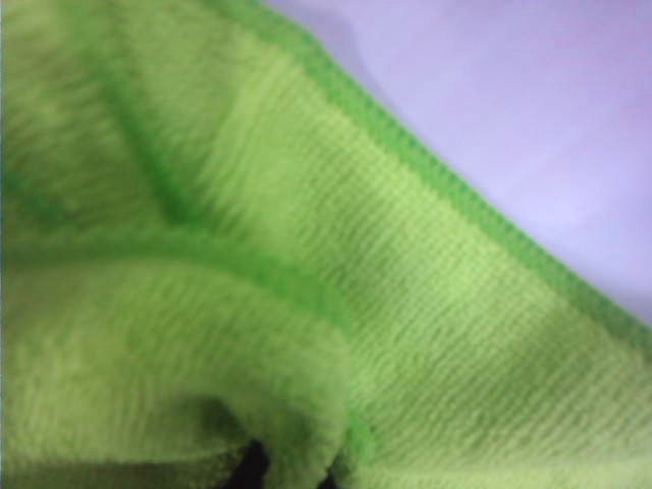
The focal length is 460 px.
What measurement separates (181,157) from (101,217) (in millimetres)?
20

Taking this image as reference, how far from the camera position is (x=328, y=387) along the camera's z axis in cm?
8.9

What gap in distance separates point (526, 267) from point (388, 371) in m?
0.041

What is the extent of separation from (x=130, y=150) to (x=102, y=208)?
1.3 cm

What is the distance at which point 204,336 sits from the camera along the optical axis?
86mm

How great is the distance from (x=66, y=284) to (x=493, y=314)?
8.8 cm

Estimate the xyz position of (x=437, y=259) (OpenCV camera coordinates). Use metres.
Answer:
(0.023, 0.003, 0.102)

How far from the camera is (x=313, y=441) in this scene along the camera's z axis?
8.9 centimetres

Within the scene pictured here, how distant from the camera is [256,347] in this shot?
86mm

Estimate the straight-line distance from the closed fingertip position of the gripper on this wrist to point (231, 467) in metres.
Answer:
0.015

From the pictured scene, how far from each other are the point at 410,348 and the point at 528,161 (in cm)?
4.7

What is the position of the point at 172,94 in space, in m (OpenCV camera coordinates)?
(-0.032, -0.030, 0.091)

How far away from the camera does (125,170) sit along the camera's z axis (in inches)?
3.56

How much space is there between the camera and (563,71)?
9.1cm

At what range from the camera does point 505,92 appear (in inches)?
3.62

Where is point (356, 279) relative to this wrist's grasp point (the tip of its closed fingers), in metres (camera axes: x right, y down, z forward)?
(0.014, -0.031, 0.003)

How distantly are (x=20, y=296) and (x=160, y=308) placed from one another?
25 mm

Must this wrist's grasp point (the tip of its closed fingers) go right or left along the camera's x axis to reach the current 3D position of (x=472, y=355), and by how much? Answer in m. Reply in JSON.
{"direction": "right", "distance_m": 0.040}

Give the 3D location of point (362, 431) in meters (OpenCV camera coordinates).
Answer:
(0.006, 0.040, 0.099)

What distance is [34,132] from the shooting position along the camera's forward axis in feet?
0.286

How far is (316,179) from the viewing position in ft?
0.320
